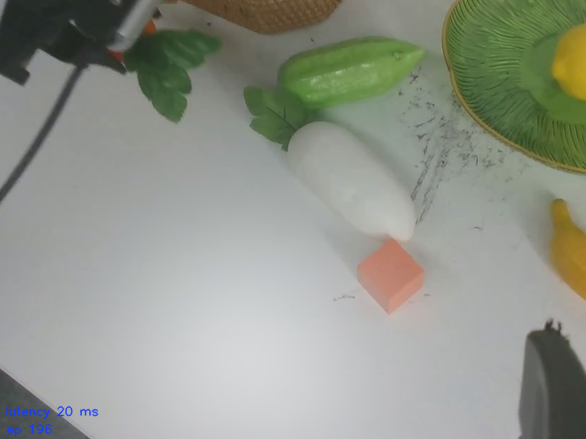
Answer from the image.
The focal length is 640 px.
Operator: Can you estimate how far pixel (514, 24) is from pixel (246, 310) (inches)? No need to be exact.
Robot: 14 in
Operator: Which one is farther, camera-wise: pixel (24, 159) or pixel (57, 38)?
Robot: pixel (24, 159)
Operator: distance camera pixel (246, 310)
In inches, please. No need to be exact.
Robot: 19 in
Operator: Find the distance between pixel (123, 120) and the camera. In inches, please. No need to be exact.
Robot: 23 in
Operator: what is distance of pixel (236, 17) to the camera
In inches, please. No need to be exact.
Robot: 24 in
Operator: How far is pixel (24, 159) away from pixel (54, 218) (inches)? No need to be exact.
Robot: 3 in
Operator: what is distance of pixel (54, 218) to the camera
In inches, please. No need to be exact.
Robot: 22 in
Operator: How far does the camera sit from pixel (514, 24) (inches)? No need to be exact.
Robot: 23 in
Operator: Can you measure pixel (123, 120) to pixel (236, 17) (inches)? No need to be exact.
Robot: 6 in
